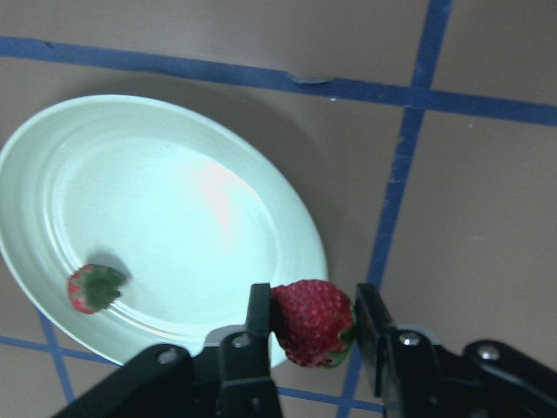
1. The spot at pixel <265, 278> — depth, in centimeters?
25.2 cm
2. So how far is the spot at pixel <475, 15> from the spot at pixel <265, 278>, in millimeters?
175 mm
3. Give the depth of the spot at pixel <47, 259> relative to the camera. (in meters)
0.261 m
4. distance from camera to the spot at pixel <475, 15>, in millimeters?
176 mm
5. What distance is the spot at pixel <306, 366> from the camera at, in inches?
5.8 in
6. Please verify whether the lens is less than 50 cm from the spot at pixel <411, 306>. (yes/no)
yes
